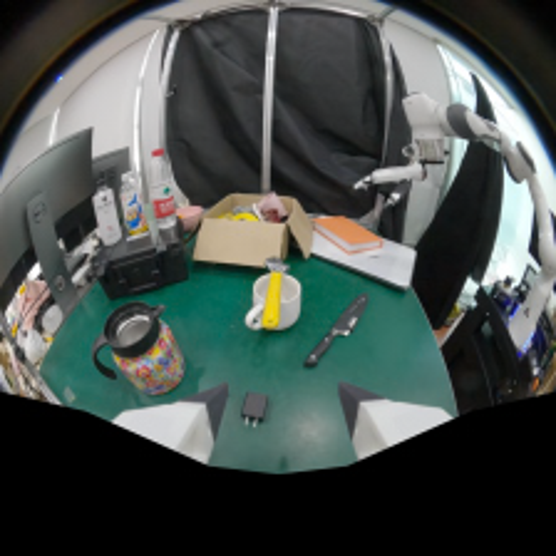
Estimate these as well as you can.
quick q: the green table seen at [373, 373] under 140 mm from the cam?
no

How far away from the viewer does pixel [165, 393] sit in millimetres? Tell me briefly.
It's 293 mm away.

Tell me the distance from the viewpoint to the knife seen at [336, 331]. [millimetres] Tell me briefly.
About 412 mm from the camera.

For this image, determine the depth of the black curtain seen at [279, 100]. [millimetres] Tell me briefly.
Looks like 631 mm.

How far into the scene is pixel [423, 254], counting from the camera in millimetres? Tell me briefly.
The camera is 1148 mm from pixel [423, 254].

